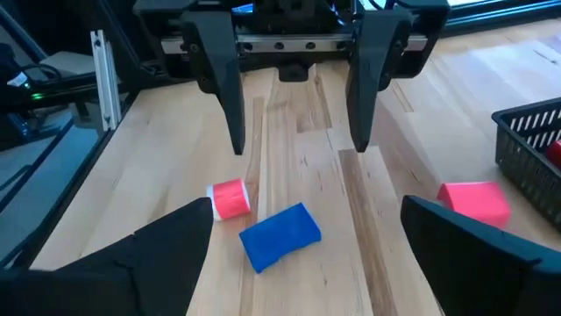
Depth reading at the spot at [354, 273] (meters)? Answer: Estimated at 0.22 m.
Depth reading at the spot at [506, 190] (meters)? Answer: Estimated at 0.25 m.
Depth reading at the spot at [150, 250] (meters)? Answer: Estimated at 0.07 m.
Depth reading at the spot at [267, 62] (meters)? Answer: Estimated at 0.20 m.
